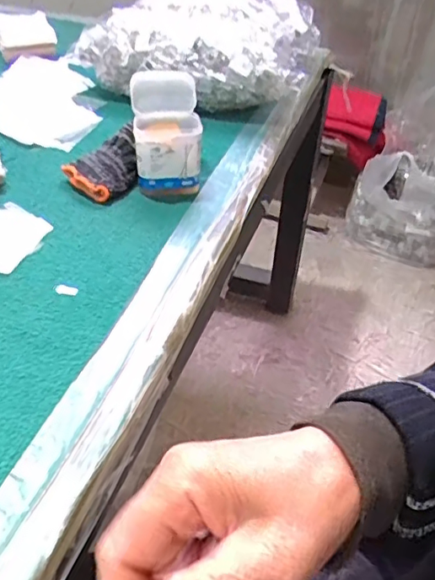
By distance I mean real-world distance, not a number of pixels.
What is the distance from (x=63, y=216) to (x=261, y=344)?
778 millimetres

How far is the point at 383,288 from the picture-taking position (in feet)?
4.683

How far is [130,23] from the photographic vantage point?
75.6 cm

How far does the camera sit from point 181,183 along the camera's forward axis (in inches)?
22.20

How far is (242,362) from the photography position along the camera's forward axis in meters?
1.183

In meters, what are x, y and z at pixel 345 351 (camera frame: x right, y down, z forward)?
(0.292, 0.142, 1.268)

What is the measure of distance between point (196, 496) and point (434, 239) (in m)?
1.388

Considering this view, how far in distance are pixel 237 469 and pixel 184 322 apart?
0.228 m

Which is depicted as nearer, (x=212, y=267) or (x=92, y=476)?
(x=92, y=476)

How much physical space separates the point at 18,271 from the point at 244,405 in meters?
0.743

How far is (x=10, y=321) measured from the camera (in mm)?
421

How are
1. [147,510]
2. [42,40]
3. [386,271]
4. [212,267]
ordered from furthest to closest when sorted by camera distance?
[386,271]
[42,40]
[212,267]
[147,510]

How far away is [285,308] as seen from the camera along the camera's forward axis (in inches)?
51.75

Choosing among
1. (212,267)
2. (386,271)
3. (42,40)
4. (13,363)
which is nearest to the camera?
(13,363)

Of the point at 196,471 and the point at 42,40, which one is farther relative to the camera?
the point at 42,40

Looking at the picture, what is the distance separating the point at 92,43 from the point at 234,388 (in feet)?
2.283

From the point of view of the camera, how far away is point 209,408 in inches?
43.77

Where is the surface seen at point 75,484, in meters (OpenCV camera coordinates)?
(-0.084, 0.115, 0.322)

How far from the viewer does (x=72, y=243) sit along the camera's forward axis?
1.632 ft

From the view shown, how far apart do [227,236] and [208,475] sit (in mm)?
332

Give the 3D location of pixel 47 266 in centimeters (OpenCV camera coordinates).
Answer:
(-14.5, -2.0, 47.2)

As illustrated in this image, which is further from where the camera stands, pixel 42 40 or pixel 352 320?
pixel 352 320

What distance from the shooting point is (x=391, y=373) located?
1.264 m
